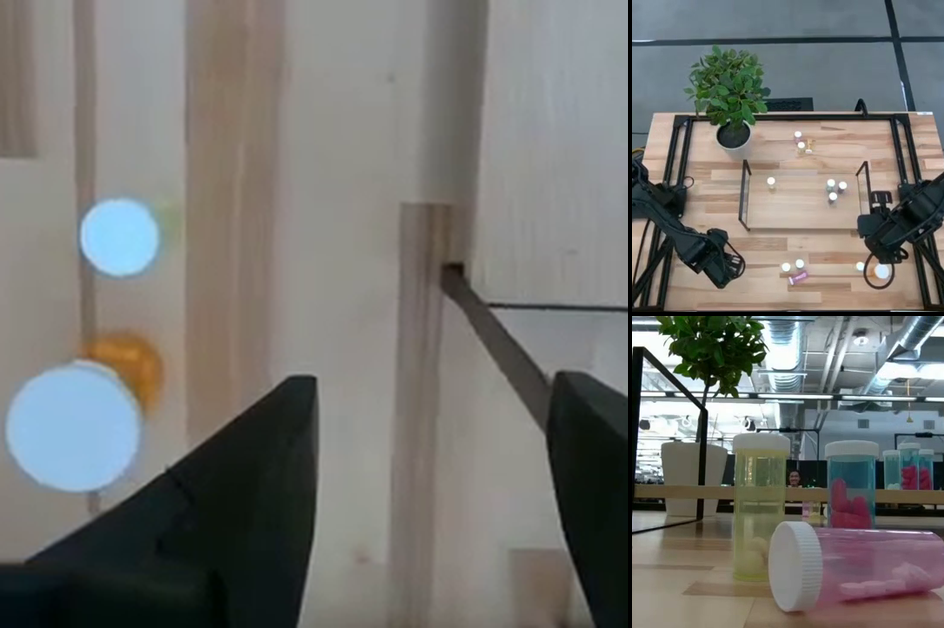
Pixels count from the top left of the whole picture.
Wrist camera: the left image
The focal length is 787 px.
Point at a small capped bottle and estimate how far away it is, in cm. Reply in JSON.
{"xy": [116, 237], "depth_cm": 26.2}
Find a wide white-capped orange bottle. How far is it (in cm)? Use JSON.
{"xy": [76, 424], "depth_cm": 26.8}
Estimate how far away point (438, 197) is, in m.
0.330
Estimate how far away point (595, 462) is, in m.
0.090
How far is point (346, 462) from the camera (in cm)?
34.8
